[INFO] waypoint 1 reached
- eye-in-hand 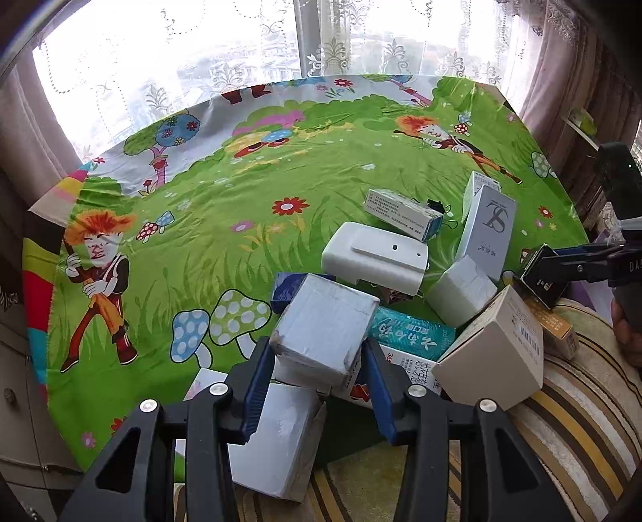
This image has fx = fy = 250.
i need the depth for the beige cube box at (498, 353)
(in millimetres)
96 mm

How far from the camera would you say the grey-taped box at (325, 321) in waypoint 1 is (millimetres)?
117 mm

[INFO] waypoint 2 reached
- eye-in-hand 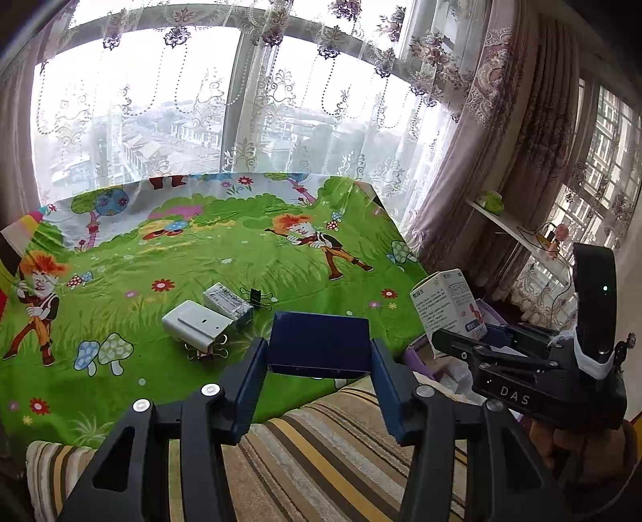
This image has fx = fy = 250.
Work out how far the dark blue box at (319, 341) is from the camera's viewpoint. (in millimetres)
113 mm

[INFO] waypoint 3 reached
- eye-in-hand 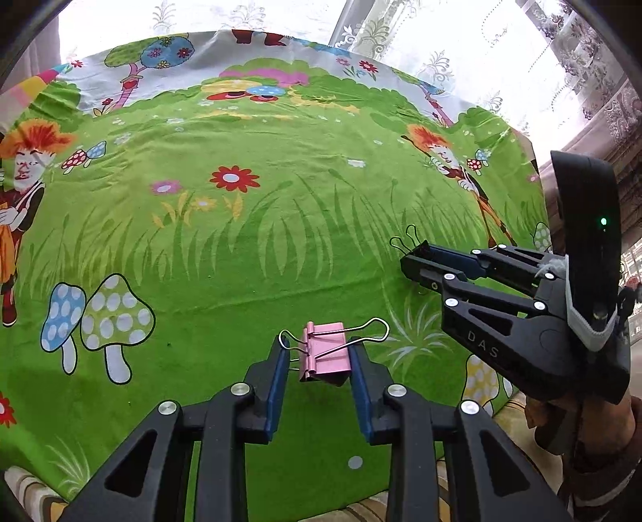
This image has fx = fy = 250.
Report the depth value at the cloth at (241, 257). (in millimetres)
159 mm

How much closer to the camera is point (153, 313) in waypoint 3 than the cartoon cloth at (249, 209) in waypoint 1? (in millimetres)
154 mm

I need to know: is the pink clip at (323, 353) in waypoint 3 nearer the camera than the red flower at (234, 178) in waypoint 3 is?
yes

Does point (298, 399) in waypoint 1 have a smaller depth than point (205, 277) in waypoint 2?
yes

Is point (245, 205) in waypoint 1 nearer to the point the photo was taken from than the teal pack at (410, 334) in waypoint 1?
no

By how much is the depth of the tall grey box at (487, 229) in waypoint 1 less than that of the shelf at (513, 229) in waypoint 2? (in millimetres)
697 mm

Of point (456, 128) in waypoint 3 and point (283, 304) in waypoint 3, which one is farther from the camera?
point (456, 128) in waypoint 3

